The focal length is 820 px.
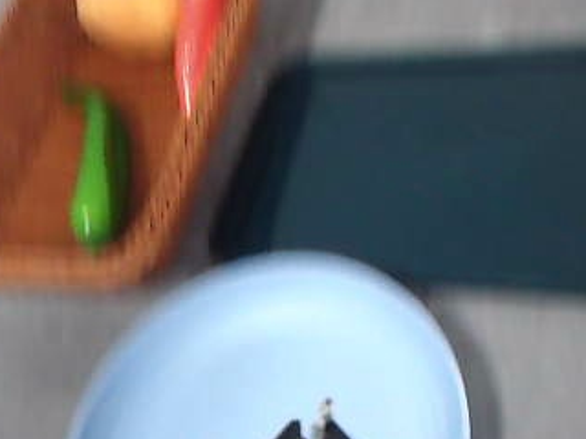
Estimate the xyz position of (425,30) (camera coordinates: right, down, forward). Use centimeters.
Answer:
(8.1, -11.6, 51.5)

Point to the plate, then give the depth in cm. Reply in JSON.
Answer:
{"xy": [262, 377], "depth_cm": 41.7}

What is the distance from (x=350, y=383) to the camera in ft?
1.303

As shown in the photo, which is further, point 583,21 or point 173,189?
point 583,21

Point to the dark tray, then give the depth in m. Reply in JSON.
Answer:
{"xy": [499, 167], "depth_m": 0.433}

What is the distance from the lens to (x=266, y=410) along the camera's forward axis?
0.406m

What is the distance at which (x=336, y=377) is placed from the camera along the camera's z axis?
1.319ft

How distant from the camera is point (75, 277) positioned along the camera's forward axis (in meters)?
0.418

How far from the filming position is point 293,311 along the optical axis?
0.423 meters

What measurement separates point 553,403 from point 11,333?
12.45 inches

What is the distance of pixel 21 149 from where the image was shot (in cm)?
56.3

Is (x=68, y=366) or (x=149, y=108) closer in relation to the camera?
(x=68, y=366)

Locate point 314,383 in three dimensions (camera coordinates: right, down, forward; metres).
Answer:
(0.010, 0.082, 0.405)

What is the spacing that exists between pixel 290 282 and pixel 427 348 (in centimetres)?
8.3

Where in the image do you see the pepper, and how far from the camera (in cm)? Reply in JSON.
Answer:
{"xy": [97, 174], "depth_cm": 48.2}

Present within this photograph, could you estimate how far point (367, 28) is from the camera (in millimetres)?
534

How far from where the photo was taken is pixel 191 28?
509 millimetres

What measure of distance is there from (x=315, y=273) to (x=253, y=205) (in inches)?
3.32

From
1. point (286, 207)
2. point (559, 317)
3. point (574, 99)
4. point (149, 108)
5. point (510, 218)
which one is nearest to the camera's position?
point (559, 317)

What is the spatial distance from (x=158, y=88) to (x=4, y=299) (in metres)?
0.168
